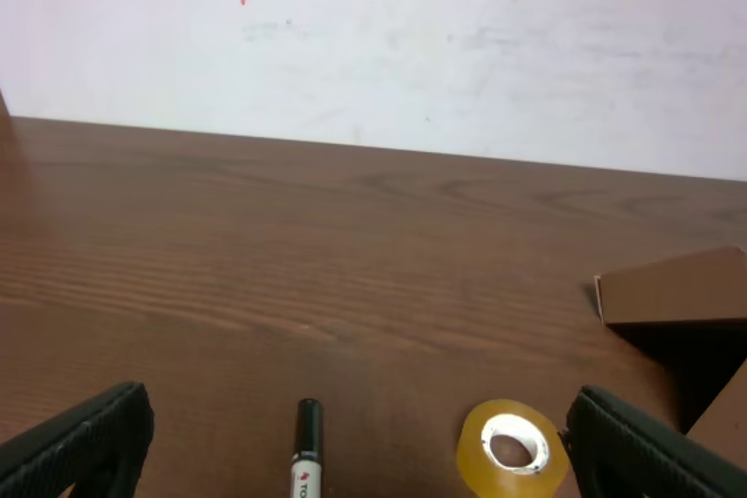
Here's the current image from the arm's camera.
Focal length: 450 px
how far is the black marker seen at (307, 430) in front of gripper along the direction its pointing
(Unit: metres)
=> 0.106 m
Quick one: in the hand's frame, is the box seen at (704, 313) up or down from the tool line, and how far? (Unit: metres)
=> down: 0.069 m
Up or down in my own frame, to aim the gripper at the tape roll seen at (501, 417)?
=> down
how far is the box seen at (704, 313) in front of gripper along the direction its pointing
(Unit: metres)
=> 0.137 m
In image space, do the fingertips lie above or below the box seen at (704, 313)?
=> below
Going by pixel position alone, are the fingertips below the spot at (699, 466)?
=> no
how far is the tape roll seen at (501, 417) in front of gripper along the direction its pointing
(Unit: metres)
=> 0.114 m
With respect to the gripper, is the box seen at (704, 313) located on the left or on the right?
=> right
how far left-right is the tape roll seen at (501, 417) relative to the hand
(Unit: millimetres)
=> right: 82 mm
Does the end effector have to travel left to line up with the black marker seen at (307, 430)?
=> yes
